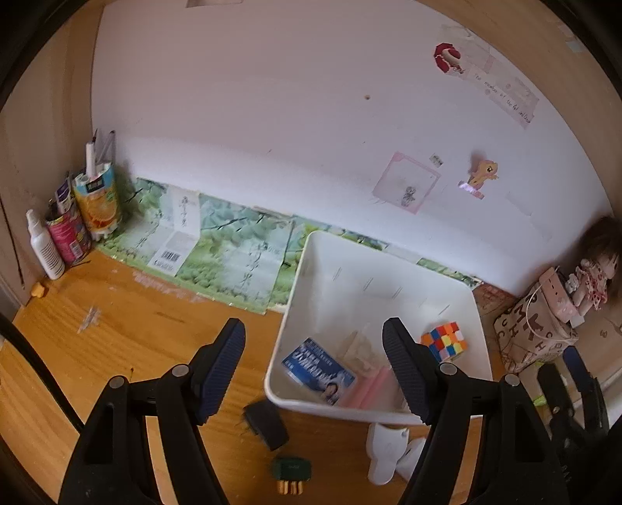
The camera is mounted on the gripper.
<question>What's the length of the vector from the spot at pixel (347, 309) to the spot at pixel (290, 197) (cm)?</question>
<answer>approx 19.6 centimetres</answer>
<question>what is distance of the spot at pixel (195, 286) to the camera
Use cm.</question>
<answer>That's 33.0 centimetres.</answer>
<question>Compute the norm of the vector from the spot at pixel (173, 286) to the spot at pixel (195, 286). Use cm.</question>
<answer>Somewhere around 3.7 centimetres.</answer>
<question>the depth at the spot at pixel (396, 384) (cm)?</question>
<answer>30.2 centimetres.</answer>
<question>Who's closer to the camera, the spot at pixel (347, 309) or the spot at pixel (222, 406)?</question>
<answer>The closer one is the spot at pixel (222, 406).</answer>
<question>Tell me how far into the scene the spot at pixel (173, 286) sits, measured from the camera. Use cm.</question>
<answer>About 31.7 centimetres.</answer>
<question>What's the range from the camera to the spot at pixel (290, 197) (cm)?</question>
<answer>Looks like 32.4 centimetres.</answer>
